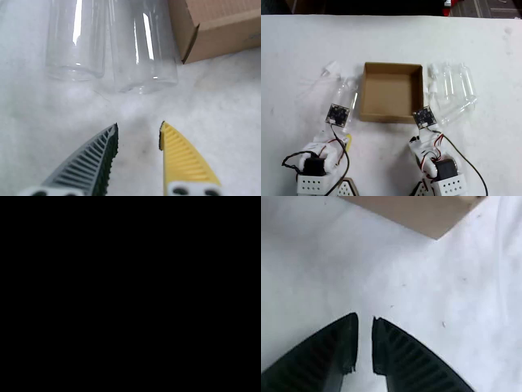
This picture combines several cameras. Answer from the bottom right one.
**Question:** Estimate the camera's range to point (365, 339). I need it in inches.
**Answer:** around 6 inches

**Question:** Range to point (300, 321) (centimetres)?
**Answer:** around 15 centimetres

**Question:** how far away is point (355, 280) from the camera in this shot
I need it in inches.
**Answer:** around 6 inches

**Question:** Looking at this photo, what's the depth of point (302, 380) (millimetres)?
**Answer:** around 102 millimetres

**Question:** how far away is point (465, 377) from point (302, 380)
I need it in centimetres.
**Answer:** around 7 centimetres

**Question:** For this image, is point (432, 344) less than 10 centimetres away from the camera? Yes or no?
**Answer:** no

